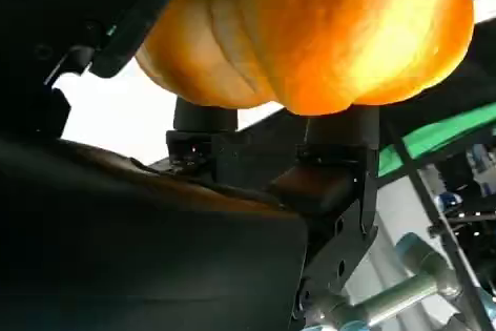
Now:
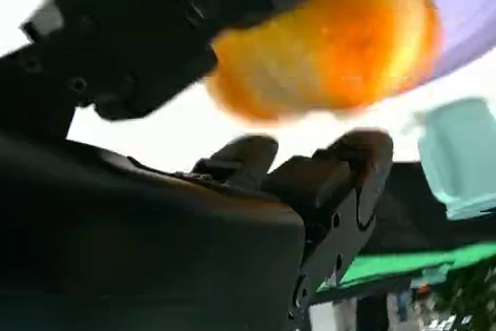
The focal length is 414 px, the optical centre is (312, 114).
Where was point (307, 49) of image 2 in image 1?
moved
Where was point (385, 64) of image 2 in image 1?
moved
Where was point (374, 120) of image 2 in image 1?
out of view
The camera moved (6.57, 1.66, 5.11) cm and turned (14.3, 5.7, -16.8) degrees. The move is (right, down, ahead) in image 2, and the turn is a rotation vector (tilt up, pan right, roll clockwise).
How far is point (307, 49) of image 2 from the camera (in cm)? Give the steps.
Match in image 1: it moved, so can't triangulate
Depth by eye ≈ 13.9 cm
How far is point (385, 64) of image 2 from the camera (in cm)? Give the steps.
Match in image 1: it moved, so can't triangulate
Depth by eye ≈ 14.4 cm
